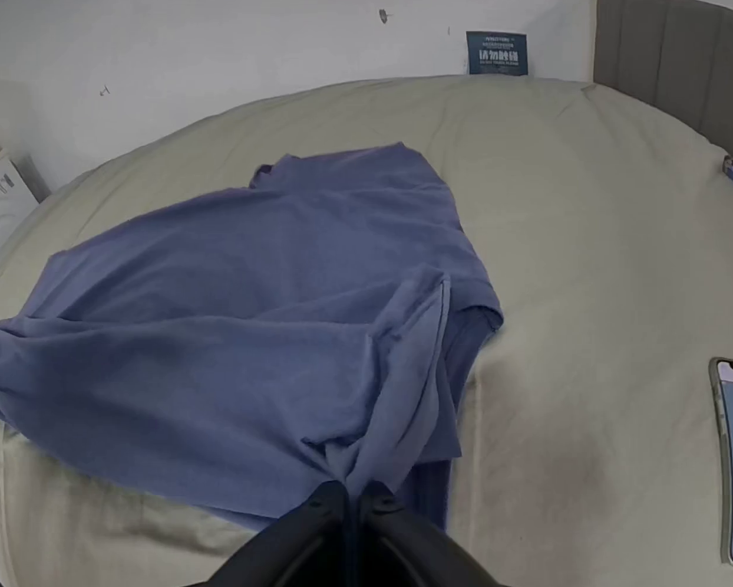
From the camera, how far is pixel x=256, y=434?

0.173 metres.

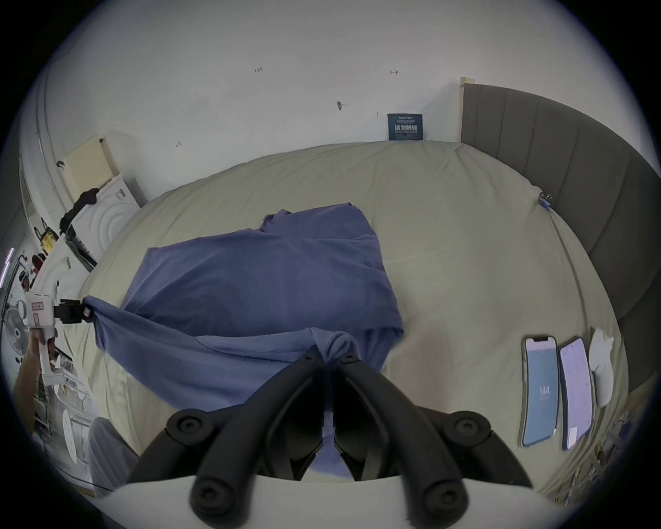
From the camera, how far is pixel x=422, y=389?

0.172 metres.

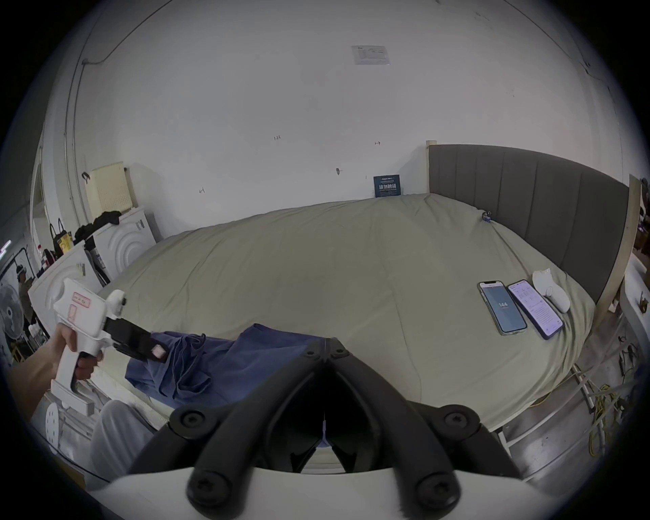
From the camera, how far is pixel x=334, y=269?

0.478 metres.

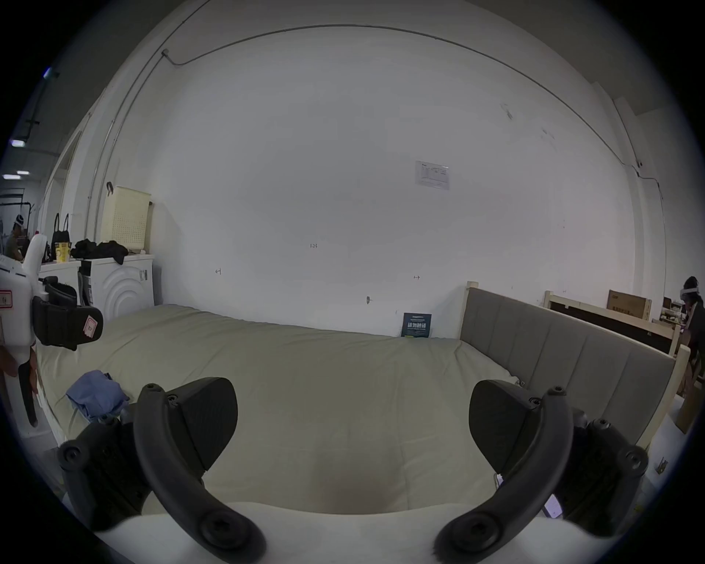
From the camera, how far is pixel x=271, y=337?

0.926 metres.

